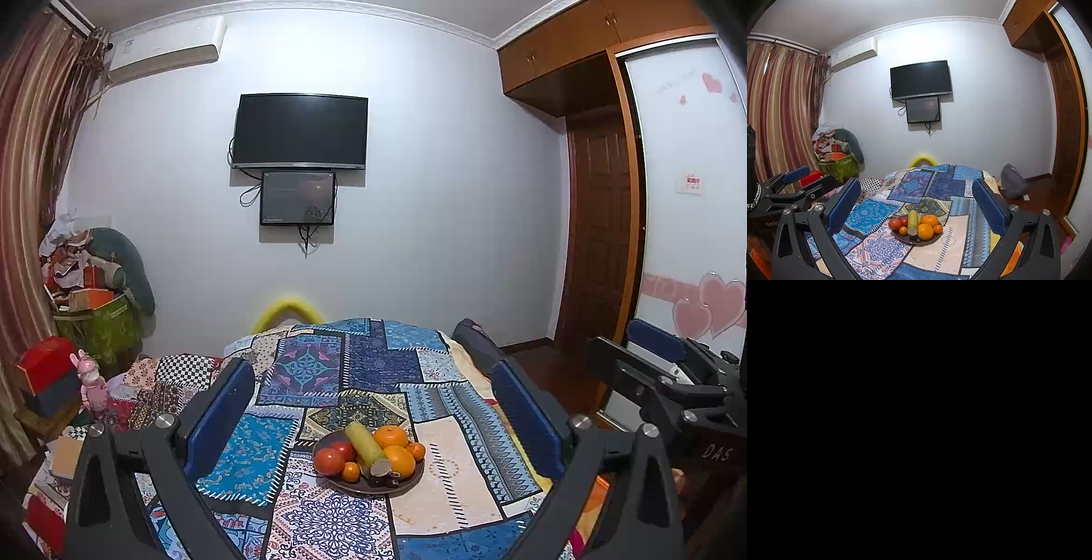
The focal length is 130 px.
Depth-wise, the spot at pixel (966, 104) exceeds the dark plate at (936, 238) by 1.09 m.
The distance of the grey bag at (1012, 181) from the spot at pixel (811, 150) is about 2.66 m.
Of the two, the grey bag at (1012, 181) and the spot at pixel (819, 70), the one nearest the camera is the grey bag at (1012, 181).
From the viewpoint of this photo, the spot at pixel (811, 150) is 1.44 m away.
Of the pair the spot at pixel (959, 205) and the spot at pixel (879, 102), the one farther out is the spot at pixel (879, 102).
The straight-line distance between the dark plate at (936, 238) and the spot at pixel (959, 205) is 0.24 m.
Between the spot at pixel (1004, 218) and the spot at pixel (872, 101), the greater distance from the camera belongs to the spot at pixel (872, 101).
